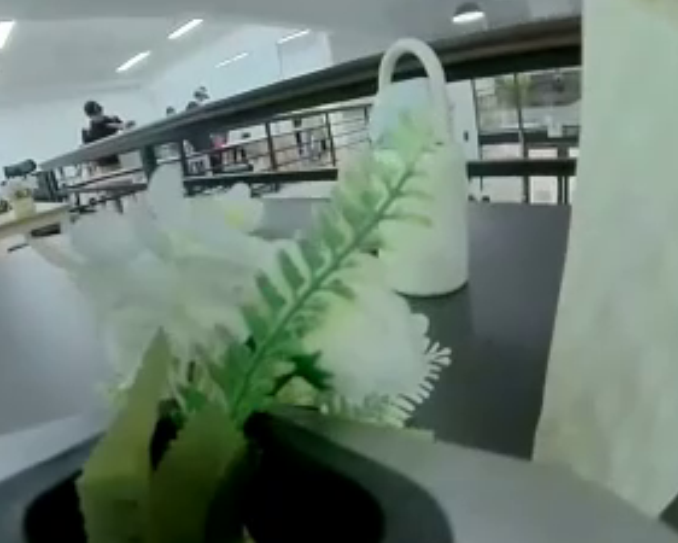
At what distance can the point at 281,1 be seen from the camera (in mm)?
3731

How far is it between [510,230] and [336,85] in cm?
46.9

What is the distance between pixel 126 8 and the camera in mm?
2229

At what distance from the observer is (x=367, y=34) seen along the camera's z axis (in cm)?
572.6

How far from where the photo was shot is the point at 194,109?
3.202ft

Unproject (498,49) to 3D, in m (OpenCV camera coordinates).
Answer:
(0.295, -0.359, 0.571)

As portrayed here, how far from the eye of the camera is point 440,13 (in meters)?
6.048

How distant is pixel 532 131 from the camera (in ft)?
23.601

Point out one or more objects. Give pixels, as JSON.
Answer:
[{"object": "flowers", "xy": [230, 312]}]

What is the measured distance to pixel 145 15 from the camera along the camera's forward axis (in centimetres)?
243.2

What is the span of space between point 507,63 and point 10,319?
866mm

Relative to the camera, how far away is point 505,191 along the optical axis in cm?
839.2

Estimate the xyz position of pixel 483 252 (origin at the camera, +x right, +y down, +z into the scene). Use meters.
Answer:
(0.172, -0.020, 0.447)
